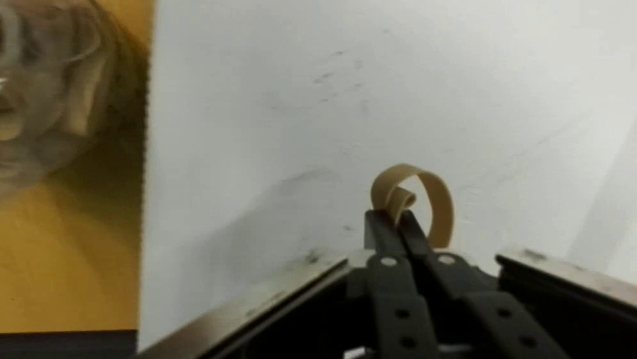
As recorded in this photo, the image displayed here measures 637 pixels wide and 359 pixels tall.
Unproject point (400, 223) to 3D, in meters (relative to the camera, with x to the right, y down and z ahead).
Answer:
(0.027, 0.015, 0.156)

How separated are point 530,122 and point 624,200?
67 mm

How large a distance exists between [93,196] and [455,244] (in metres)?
0.33

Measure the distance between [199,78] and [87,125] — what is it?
0.277 ft

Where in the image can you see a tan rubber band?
(444, 213)

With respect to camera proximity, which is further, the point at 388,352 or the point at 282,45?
the point at 282,45

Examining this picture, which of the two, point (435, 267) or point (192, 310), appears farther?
point (192, 310)

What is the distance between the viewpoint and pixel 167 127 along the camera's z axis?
0.768ft

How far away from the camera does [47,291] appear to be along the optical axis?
46.9 centimetres

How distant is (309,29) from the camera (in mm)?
216

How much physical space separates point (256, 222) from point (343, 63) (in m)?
0.10

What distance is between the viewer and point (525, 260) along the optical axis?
0.13 metres

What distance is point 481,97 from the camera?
226 mm

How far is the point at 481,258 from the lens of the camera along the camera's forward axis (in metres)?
0.26

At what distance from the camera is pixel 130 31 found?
0.36 m

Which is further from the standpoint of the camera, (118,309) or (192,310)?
(118,309)

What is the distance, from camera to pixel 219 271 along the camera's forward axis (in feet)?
0.88

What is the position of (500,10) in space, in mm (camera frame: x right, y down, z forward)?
(80, -74, 211)
